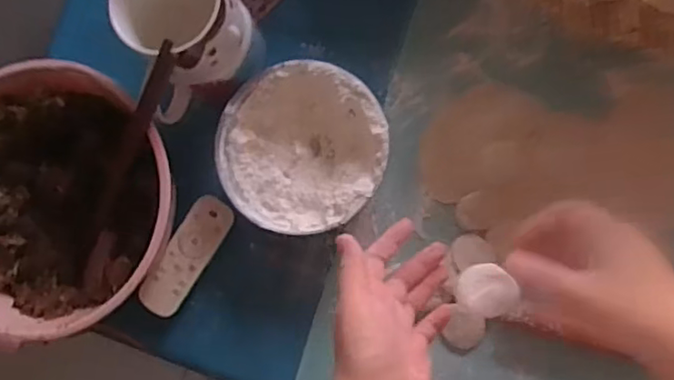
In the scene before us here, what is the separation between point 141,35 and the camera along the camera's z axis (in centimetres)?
47.0

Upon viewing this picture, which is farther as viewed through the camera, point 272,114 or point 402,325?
point 272,114

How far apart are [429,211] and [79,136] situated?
0.299 meters

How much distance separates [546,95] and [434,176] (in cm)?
11.5

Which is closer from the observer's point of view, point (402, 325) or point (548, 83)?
point (402, 325)

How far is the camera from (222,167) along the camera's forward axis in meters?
0.499

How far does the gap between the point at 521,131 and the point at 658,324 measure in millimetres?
220

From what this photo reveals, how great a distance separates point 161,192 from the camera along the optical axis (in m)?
0.459

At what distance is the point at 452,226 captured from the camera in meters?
0.513

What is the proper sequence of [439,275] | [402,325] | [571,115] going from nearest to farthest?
[402,325], [439,275], [571,115]

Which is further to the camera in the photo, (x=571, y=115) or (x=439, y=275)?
(x=571, y=115)

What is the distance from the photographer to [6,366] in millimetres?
1481

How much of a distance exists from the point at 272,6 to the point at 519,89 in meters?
0.235

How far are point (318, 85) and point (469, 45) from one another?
141 mm

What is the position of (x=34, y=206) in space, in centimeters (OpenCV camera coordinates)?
(-25.4, 1.4, 50.8)

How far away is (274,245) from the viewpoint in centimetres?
52.8

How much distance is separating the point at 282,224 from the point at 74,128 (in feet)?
0.621

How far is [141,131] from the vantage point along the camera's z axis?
0.463m

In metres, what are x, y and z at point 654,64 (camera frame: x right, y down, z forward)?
(0.261, -0.104, 0.499)

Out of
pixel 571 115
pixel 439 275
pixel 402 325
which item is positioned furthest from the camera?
pixel 571 115

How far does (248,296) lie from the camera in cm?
53.1

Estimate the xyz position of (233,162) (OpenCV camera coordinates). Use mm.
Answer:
(-86, -23, 509)

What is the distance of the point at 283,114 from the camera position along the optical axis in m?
0.526
